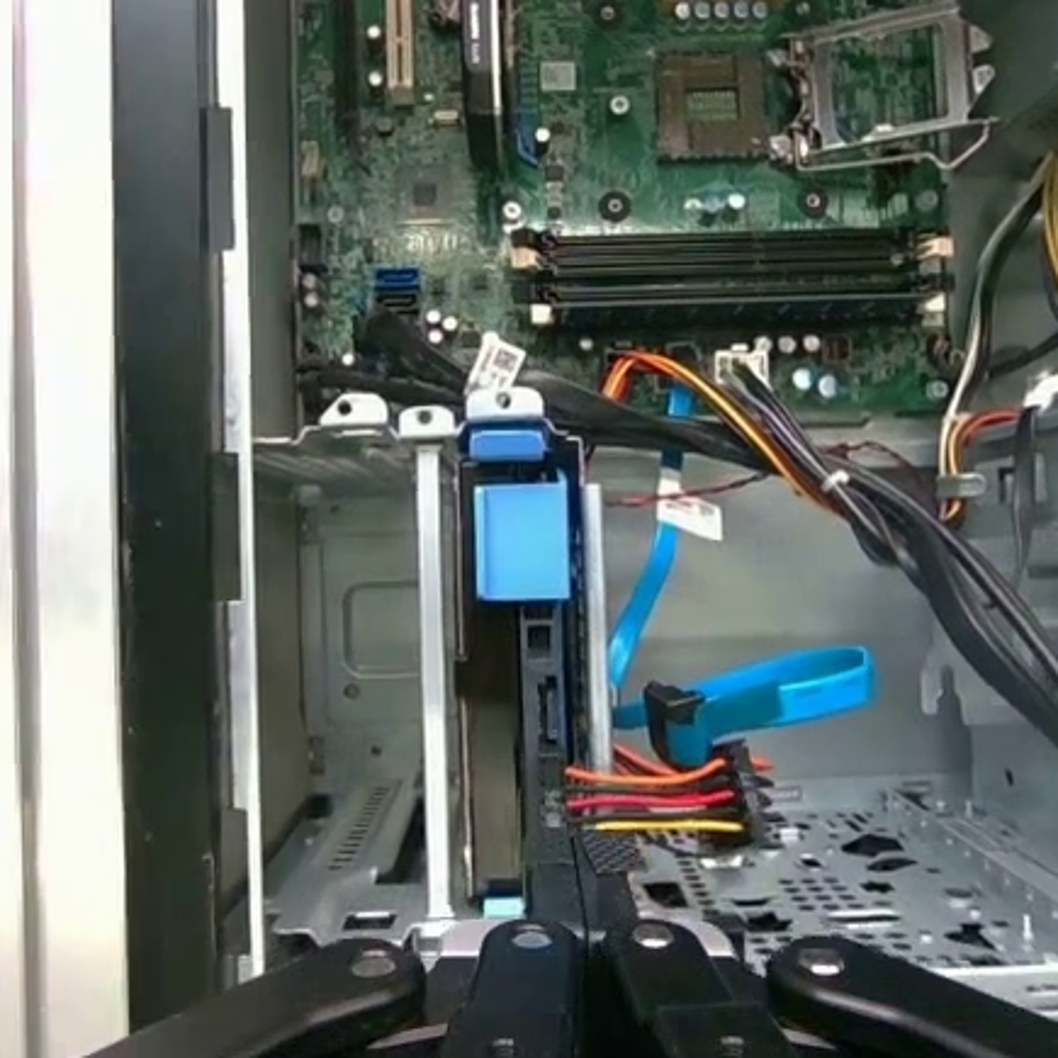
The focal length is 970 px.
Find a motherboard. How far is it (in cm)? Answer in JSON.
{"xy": [553, 100], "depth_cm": 36.5}
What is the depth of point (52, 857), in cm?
37.2
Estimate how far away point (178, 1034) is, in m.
0.093
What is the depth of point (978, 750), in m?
0.353
